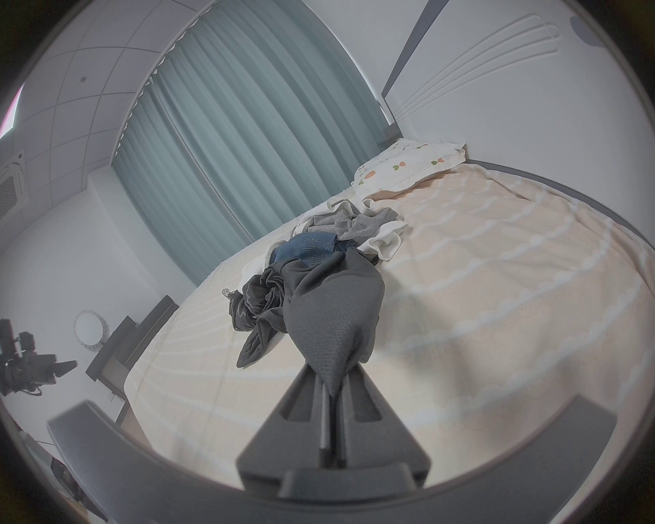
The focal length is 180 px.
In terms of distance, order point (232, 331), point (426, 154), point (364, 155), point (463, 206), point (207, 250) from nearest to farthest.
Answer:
point (463, 206)
point (232, 331)
point (426, 154)
point (364, 155)
point (207, 250)

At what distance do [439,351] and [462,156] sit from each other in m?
0.58

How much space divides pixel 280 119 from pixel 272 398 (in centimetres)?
172.5

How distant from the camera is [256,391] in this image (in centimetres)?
22.6

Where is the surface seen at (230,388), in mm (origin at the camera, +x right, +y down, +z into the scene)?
(-175, 228, 254)

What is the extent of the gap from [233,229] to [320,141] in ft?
4.30

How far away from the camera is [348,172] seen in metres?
1.43

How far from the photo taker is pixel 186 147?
1.34m

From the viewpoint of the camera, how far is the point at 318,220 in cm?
45.4

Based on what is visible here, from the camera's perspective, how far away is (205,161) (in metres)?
1.44

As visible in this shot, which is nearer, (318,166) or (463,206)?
(463,206)

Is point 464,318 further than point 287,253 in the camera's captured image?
No

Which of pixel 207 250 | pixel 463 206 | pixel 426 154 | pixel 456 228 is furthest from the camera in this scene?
pixel 207 250

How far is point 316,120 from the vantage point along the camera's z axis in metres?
1.20

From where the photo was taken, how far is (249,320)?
36.4 centimetres

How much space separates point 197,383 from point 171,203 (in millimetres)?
2436

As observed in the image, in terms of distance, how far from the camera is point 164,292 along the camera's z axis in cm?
204.2

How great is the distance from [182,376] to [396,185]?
0.88 metres

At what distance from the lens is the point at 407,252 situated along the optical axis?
30.6cm

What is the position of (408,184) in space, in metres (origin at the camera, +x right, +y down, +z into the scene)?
(0.262, -0.248, 0.507)

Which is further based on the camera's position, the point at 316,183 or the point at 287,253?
the point at 316,183

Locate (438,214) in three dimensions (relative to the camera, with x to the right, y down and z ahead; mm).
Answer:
(244, -103, 340)

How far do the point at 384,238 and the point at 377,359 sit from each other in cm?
21.9
